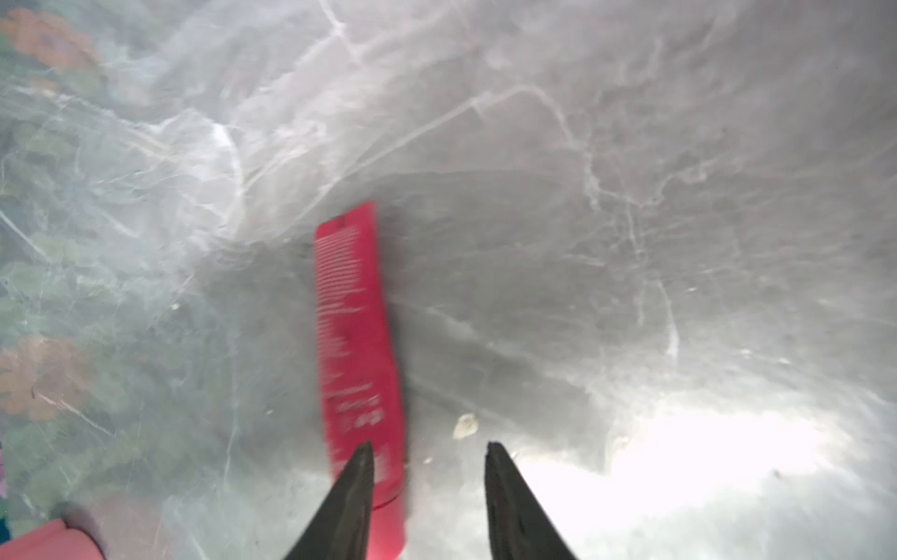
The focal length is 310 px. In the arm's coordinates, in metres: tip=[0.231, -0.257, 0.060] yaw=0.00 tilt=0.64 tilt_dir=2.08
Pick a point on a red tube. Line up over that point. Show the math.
Red tube: at (356, 339)
Where the gripper would land: (474, 407)
Offset right in the picture ≈ -0.049 m
Offset up in the picture ≈ 0.029 m
Picture right, in the arm's axes = (cos(yaw), sin(yaw)) = (cos(0.00), sin(0.00)) = (1.000, 0.000)
Picture up, in the arm's axes = (-sin(yaw), cos(yaw)) = (0.000, 1.000)
Move = offset right × picture right + offset up × picture up = -0.049 × (1.000, 0.000) + 0.029 × (0.000, 1.000) = (-0.049, 0.029) m
Goal = tip + move = (0.231, -0.257) + (-0.049, 0.029) = (0.182, -0.228) m
Length of the move = √((-0.049)² + 0.029²) = 0.057 m
Lined up before moving (within 0.02 m)? 0.057 ≥ 0.02, so no
